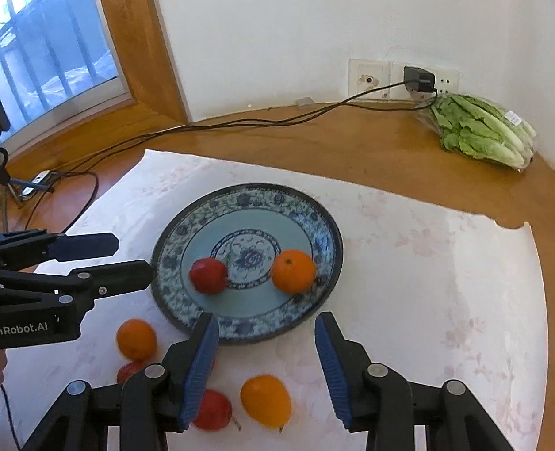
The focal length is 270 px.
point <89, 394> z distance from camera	54 mm.
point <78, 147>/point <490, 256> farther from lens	Point <78, 147>.
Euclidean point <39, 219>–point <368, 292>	565 mm.
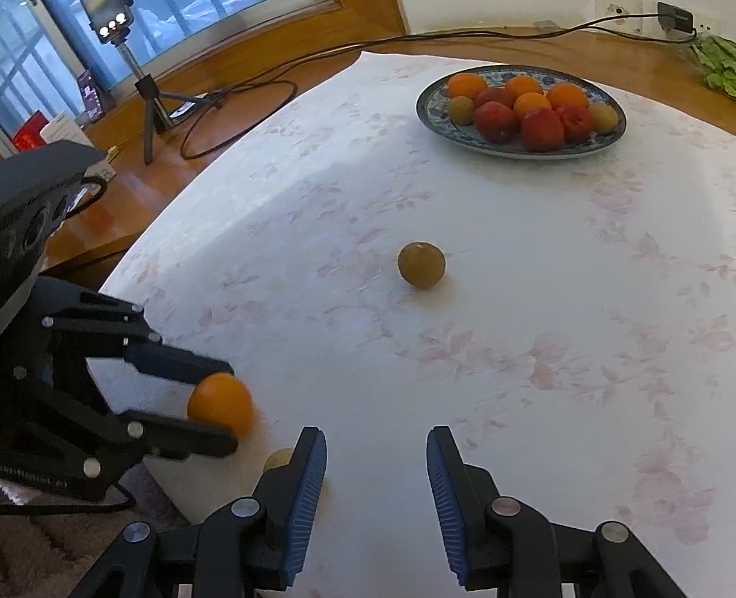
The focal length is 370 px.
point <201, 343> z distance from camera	220 mm.
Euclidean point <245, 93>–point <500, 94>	477 mm.
